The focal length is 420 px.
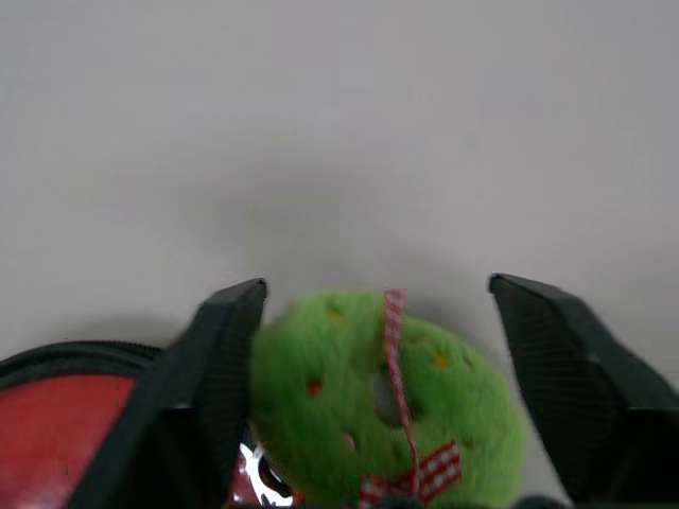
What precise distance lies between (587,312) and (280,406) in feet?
0.205

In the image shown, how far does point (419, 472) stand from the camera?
3.36 inches

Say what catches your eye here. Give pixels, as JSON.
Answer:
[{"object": "green fuzzy ring", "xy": [388, 398]}]

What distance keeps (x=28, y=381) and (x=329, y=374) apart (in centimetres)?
11.0

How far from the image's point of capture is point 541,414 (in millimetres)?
82

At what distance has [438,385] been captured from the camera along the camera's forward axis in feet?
0.323

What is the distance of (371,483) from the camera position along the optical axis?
0.267ft

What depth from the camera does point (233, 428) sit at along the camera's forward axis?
0.075 metres

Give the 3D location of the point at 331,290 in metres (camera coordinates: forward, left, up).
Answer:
(0.127, 0.002, -0.010)

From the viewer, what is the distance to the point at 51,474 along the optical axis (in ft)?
0.388

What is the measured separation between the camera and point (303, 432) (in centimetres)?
8.6

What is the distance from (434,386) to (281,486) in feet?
0.162

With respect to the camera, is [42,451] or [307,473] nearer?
[307,473]

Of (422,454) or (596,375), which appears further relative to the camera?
(422,454)

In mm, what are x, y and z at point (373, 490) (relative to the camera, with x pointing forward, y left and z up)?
(80, -7, -46)

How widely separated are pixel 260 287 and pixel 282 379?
0.028 metres

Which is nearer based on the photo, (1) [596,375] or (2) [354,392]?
(1) [596,375]

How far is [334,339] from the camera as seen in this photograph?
99 millimetres
